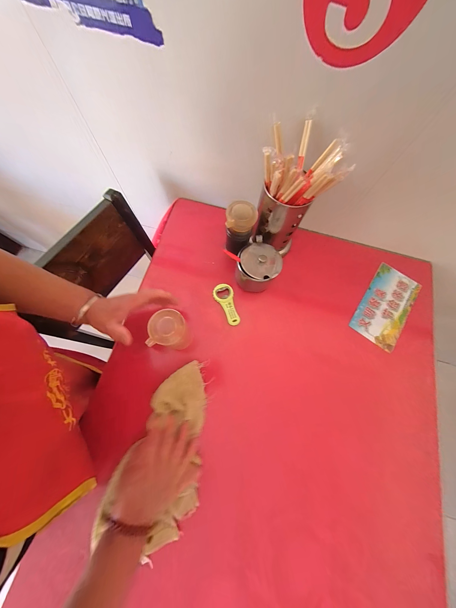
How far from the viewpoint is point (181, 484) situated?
1.072ft

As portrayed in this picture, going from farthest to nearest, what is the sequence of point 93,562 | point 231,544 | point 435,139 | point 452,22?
point 231,544 → point 435,139 → point 93,562 → point 452,22

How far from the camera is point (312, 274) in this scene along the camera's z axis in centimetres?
50.3

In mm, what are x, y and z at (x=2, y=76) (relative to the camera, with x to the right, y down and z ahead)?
(-436, -439, 380)

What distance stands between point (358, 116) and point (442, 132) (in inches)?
4.96

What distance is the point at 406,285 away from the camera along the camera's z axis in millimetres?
496

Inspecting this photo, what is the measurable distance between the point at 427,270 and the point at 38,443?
0.823 metres

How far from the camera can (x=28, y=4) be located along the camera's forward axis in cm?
25.3

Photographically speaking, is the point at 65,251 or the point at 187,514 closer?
the point at 187,514

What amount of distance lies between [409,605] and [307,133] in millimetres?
792

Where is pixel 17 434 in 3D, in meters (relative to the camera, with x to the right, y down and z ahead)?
(-0.214, 0.133, 0.200)

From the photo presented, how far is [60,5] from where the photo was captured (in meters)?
0.245

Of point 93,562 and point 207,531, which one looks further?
point 207,531

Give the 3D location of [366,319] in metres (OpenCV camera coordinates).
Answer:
(0.329, 0.037, 0.467)

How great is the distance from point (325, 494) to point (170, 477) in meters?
0.281

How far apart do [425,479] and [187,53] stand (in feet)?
2.680

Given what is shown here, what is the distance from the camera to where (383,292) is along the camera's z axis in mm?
489

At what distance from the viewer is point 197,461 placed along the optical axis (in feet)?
1.164

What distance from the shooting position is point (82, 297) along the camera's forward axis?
335 millimetres

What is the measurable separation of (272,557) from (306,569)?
58 millimetres

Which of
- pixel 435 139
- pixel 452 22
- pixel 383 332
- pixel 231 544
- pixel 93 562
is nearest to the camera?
pixel 452 22

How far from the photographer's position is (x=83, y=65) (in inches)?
12.18

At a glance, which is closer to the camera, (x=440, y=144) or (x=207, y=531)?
(x=440, y=144)
